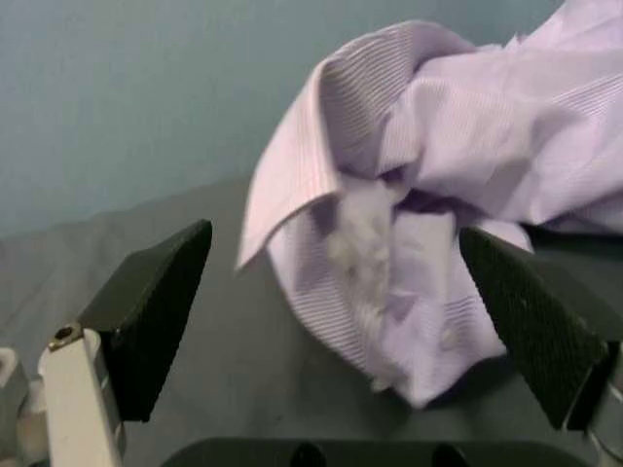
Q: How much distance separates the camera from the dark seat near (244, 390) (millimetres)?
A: Around 180 mm
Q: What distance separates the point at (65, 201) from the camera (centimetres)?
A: Around 51.5 cm
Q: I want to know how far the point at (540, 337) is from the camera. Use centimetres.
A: Around 8.7 cm
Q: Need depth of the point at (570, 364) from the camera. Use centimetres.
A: Around 7.8 cm
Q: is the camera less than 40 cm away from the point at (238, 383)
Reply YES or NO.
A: YES
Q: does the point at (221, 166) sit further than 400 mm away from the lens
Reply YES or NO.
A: YES
